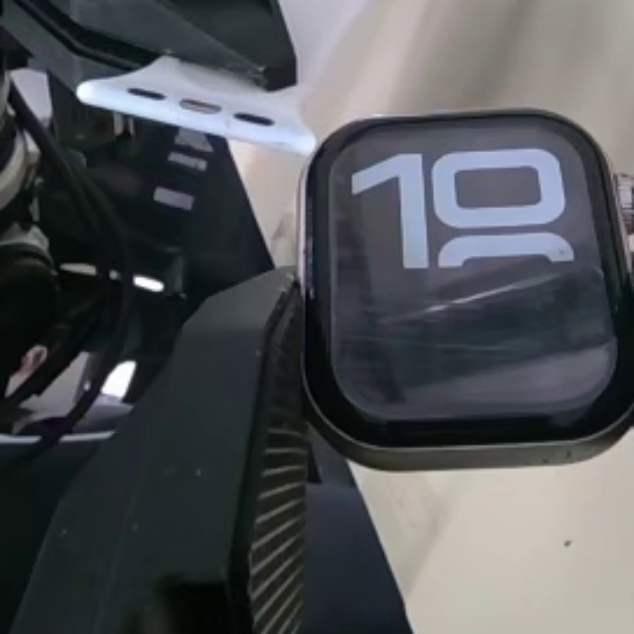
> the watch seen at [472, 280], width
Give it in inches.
1.3
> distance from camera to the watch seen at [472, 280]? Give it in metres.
0.095
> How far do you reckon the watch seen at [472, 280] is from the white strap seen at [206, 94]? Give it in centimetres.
4.1
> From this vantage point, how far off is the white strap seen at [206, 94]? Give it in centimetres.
11.2
